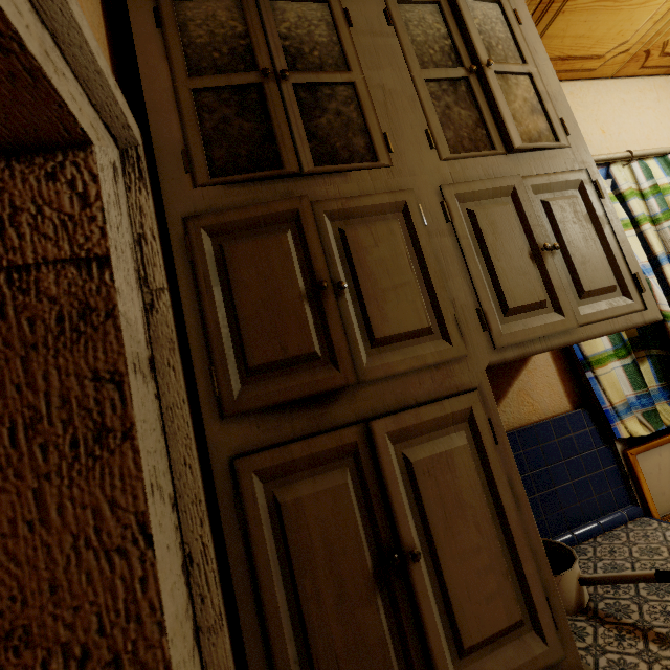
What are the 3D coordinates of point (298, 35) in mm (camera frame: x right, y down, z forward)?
(-106, -878, 980)

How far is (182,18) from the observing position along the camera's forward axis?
924mm

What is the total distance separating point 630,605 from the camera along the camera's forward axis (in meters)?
0.93

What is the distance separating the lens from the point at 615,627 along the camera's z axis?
88 cm

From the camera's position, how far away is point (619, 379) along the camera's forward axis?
1.47m

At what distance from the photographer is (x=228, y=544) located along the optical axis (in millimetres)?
667

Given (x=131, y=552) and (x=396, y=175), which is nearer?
(x=131, y=552)

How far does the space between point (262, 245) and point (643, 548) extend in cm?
158

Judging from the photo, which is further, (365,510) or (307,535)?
(365,510)

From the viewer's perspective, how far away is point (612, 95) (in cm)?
191

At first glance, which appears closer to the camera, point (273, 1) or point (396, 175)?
point (396, 175)

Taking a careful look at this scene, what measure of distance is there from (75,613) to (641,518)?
1.81 meters

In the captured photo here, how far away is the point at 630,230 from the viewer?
1557mm

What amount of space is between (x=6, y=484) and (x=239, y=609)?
0.46 meters

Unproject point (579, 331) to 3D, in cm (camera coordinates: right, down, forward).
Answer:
(67, -1, 92)

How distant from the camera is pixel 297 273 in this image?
784 millimetres

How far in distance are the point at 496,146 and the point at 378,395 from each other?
842 millimetres

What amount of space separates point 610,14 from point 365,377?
83.2 inches

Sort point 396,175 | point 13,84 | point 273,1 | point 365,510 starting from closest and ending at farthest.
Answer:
point 13,84, point 365,510, point 396,175, point 273,1

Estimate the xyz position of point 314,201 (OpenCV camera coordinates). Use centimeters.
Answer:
(-5, -34, 86)

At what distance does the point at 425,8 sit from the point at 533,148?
0.60 meters

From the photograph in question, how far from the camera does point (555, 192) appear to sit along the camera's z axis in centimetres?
104

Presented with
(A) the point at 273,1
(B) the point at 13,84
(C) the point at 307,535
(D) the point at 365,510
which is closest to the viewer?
(B) the point at 13,84
